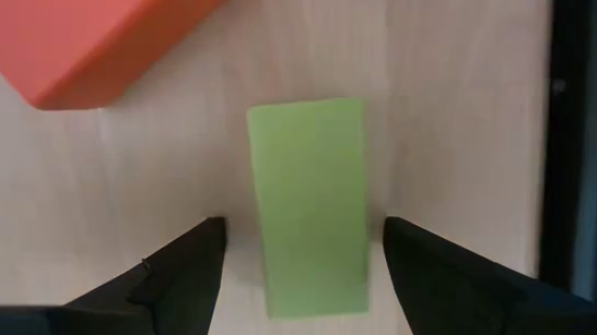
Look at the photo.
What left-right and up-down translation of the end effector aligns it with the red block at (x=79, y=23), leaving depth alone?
2 inches left, 2 inches up
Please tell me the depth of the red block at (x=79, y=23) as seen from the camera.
3 inches
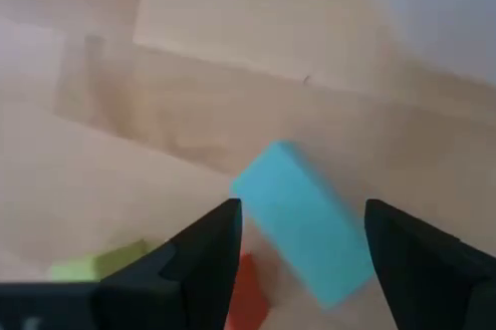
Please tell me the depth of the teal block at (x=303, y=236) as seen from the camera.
5 inches
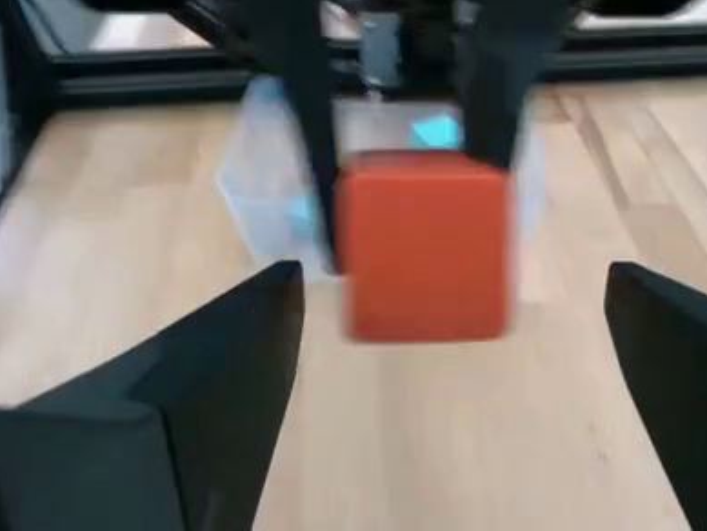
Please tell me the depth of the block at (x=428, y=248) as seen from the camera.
4 inches
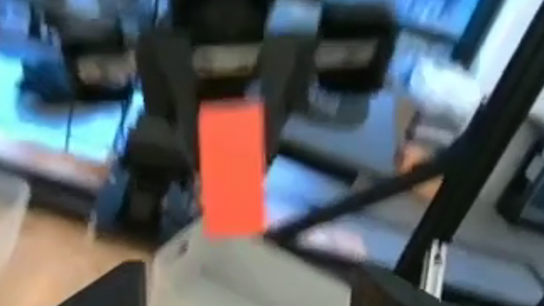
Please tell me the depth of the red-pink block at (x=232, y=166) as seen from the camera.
10 inches
